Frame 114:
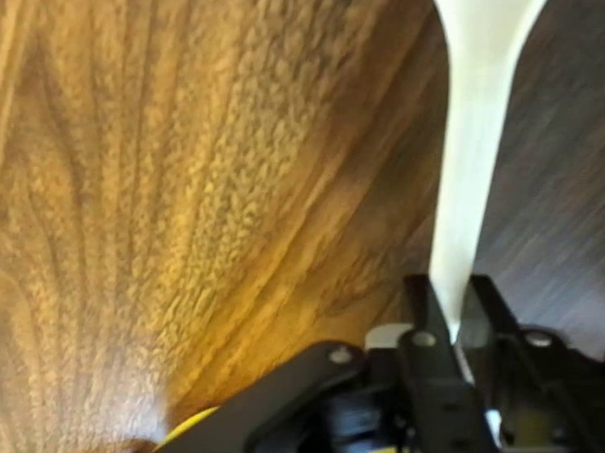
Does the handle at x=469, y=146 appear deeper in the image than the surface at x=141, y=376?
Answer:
no
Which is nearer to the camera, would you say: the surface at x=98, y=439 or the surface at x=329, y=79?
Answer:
It looks like the surface at x=329, y=79 is nearer.
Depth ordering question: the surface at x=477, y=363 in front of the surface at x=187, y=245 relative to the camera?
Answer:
yes
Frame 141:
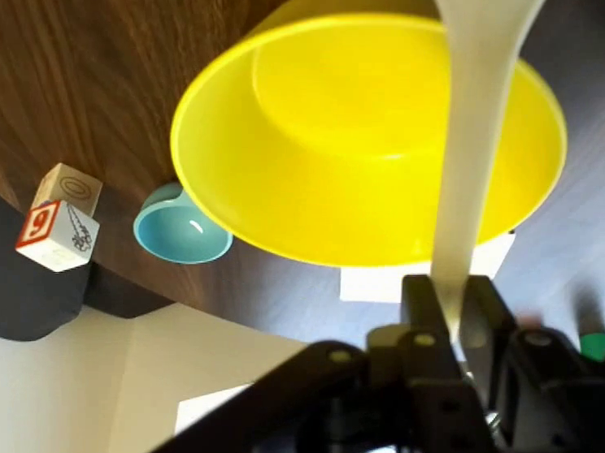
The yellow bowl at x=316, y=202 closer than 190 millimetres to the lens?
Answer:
no
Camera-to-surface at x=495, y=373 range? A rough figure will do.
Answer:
135 millimetres.
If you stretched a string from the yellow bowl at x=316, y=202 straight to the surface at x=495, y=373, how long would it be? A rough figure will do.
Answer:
Roughly 221 millimetres.
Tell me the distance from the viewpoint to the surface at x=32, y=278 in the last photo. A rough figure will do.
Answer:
1395 millimetres or so.
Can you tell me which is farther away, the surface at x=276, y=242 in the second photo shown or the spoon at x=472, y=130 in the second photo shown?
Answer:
The surface at x=276, y=242 in the second photo shown.
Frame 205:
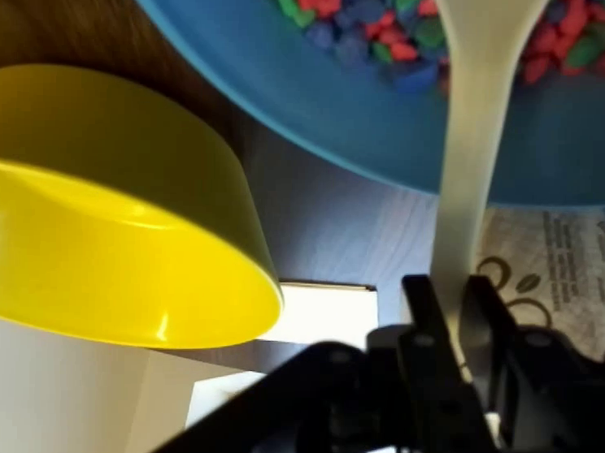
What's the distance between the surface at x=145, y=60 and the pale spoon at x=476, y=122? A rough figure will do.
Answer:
I'd say 144 millimetres.
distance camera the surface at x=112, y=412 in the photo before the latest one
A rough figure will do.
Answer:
I'd estimate 1725 millimetres.
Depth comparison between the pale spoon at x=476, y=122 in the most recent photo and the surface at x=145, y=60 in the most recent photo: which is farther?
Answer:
The surface at x=145, y=60 in the most recent photo sits farther back.
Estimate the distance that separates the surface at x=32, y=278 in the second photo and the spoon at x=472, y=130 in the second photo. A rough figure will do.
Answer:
Approximately 1427 millimetres.
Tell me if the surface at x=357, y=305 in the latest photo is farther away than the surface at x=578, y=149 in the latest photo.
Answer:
yes
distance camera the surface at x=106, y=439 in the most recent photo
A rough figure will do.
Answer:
Somewhere near 1675 millimetres.
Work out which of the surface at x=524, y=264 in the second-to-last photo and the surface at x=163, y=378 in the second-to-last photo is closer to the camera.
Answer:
Looks like the surface at x=524, y=264 in the second-to-last photo.
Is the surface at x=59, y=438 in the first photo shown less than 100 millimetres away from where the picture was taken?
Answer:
no
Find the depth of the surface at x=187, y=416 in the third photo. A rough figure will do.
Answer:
Around 1567 millimetres.
